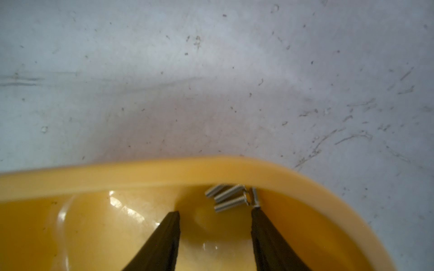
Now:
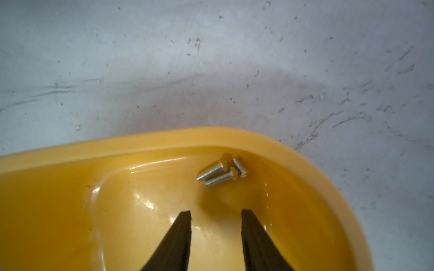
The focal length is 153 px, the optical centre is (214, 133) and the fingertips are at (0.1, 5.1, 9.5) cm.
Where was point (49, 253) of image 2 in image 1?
out of view
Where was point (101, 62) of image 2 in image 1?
[79, 52]
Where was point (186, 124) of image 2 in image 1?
[179, 133]
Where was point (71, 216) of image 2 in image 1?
[29, 242]
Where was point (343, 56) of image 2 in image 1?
[348, 71]
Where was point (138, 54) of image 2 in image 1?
[126, 47]
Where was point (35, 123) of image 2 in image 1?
out of view
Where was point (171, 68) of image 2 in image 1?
[165, 67]
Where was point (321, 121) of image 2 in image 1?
[324, 137]
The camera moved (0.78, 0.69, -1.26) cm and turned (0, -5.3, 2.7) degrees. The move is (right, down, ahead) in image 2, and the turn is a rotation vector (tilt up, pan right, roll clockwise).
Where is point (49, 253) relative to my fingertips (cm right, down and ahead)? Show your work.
Same point in image 1: out of view, so can't triangulate
Depth ~ 9.2 cm
Right of the camera ~ -9.9 cm
Down from the camera ~ 6.8 cm
Offset = (right, down, depth) - fingertips = (-9.9, 6.8, 9.2) - (0.1, 5.1, 9.5) = (-10.0, 1.7, -0.3) cm
Between the fingers? no
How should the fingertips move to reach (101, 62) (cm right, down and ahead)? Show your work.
Same point in image 1: (79, 52)
Lens distortion: small
Without the rotation = (79, 52) rotated by (0, 5.3, -2.7) degrees = (99, 64)
Shift in x = 99 - 101 = -2 px, too small to triangulate
Depth ~ 11.7 cm
Right of the camera ~ -8.6 cm
Down from the camera ~ -5.1 cm
Offset = (right, down, depth) - fingertips = (-8.6, -5.1, 11.7) - (0.1, 5.1, 9.5) = (-8.7, -10.2, 2.2) cm
Between the fingers? no
